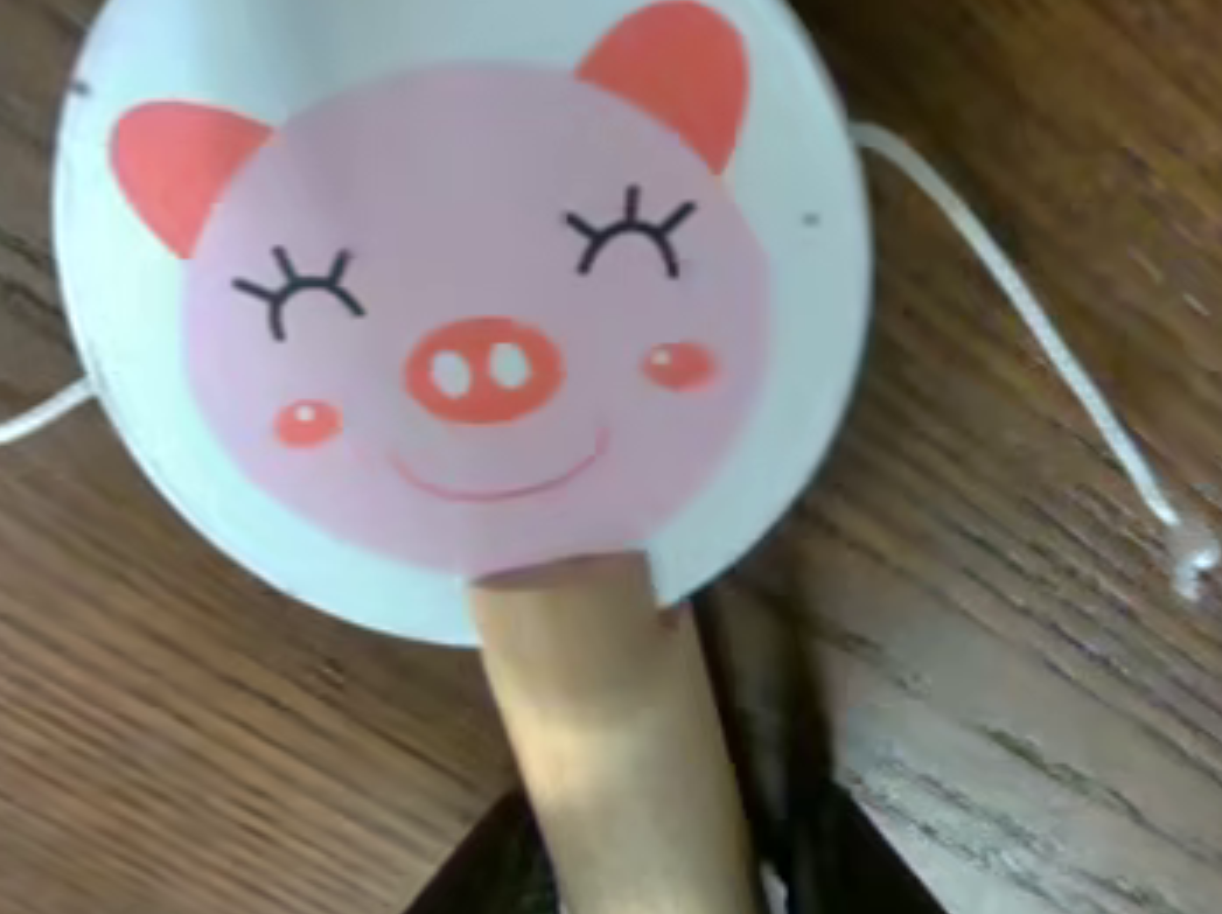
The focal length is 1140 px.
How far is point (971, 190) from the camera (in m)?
0.08
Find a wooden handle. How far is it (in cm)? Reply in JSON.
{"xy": [596, 674], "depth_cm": 7.8}
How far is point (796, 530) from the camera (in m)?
0.09
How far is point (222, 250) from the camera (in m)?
0.07
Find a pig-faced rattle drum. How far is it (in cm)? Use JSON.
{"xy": [463, 250], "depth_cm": 6.7}
